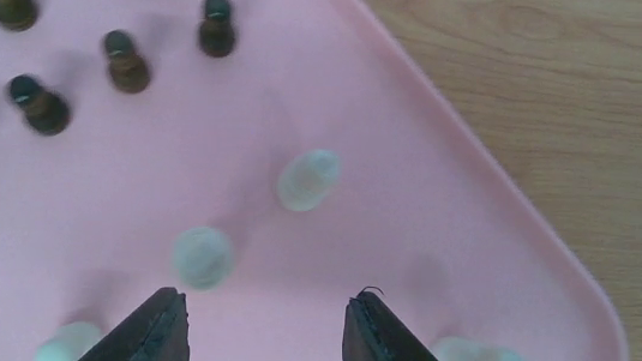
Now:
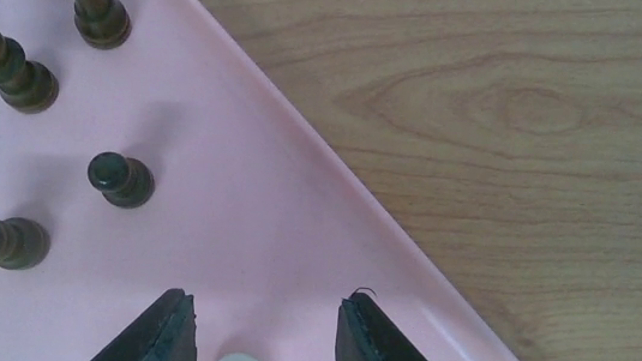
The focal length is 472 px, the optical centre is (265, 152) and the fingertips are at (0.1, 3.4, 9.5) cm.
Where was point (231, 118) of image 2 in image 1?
[299, 1]
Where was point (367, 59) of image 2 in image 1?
out of view
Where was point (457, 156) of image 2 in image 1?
[467, 48]
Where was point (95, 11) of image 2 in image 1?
out of view
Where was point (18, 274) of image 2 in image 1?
[128, 97]
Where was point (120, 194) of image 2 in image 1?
[209, 45]
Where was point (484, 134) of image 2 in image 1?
[488, 35]
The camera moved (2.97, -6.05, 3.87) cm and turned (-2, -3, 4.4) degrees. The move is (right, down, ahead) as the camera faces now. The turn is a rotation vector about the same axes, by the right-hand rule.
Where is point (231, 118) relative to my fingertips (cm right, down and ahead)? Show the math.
Match in image 1: (299, 1)
Lens distortion: small
Corrected for the turn = (299, 1) rotated by (2, 3, -4.4) degrees = (312, -21)
Parallax in y = -21 - 118 = -139 px
Pixels from centre = -21 - 152 = -173 px
Depth = (focal length × move down - pixels from centre × move ahead) / parallax = (472 × (-6.05) - (-173) × 3.87) / (-139) = (-2855.6 - (-669.51)) / (-139) = -2186.09 / (-139) = 15.7 cm
Right of the camera = (x - centre x) × depth / focal length = (231 - 265) × 15.7 / 472 = -1.1 cm
Down from the camera = (y - centre y) × depth / focal length = (118 - 152) × 15.7 / 472 = -1.1 cm
From the fingertips = (right, down, depth) - fingertips = (-1.1, -1.1, 15.7) - (0.1, 3.4, 9.5) = (-1.2, -4.5, 6.2) cm
Would closing now pinch that exact spot? no
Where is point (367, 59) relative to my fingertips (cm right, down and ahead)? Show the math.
Match in image 1: out of view, so can't triangulate
Depth by eye ≈ 16.5 cm
Right of the camera = (x - centre x) × depth / focal length = (367 - 265) × 16.5 / 472 = 3.6 cm
Down from the camera = (y - centre y) × depth / focal length = (59 - 152) × 16.5 / 472 = -3.3 cm
From the fingertips = (right, down, depth) - fingertips = (3.6, -3.3, 16.5) - (0.1, 3.4, 9.5) = (3.5, -6.7, 7.0) cm
Would closing now pinch that exact spot? no
